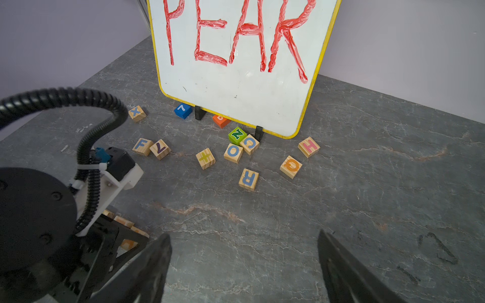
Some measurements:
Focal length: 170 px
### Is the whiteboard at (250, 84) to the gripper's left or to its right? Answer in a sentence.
In this image, the whiteboard at (250, 84) sits on the gripper's right.

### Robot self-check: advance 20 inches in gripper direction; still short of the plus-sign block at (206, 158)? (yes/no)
No.

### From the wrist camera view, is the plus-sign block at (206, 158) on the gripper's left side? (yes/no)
Yes.

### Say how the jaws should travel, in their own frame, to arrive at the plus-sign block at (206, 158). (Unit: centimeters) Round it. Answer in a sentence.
The fingertips will meet the plus-sign block at (206, 158) after a gripper-frame move of 8 centimeters to the left, 8 centimeters down and 23 centimeters forward.

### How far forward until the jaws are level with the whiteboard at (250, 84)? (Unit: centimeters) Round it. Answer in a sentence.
Along the tool axis, the whiteboard at (250, 84) sits beyond the tool tip by 28 centimeters.

